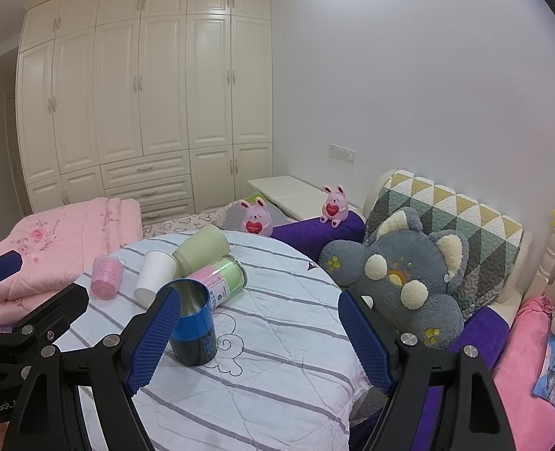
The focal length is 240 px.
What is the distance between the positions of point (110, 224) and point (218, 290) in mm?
1063

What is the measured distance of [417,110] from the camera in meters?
0.912

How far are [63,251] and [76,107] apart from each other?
1.371m

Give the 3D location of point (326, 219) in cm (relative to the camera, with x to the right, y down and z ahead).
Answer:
(20.5, -2.6, 100.7)

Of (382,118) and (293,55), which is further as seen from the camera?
(293,55)

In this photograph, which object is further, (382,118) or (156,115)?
(156,115)

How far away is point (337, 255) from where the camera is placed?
0.892 meters

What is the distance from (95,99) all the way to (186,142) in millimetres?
899

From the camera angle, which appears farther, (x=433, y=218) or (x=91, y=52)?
(x=91, y=52)

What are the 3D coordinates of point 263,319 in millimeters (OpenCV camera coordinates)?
(-21, 148, 364)

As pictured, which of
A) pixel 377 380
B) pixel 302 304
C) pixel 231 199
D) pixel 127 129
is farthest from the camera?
pixel 231 199

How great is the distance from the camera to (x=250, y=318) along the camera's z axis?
365 millimetres

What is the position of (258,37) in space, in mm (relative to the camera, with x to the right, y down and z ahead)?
(-133, -1721, 1744)

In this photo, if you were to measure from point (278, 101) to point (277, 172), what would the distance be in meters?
0.667

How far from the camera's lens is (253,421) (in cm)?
20.8

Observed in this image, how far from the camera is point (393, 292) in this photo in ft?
2.368

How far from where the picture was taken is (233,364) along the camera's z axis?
28.6 centimetres

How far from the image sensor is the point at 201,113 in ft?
6.030

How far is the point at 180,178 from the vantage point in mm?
1968

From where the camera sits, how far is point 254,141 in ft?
7.086

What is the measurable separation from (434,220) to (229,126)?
5.889ft

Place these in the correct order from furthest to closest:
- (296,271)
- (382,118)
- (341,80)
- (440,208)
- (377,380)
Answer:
1. (341,80)
2. (382,118)
3. (440,208)
4. (296,271)
5. (377,380)

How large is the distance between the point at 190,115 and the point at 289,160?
3.039ft
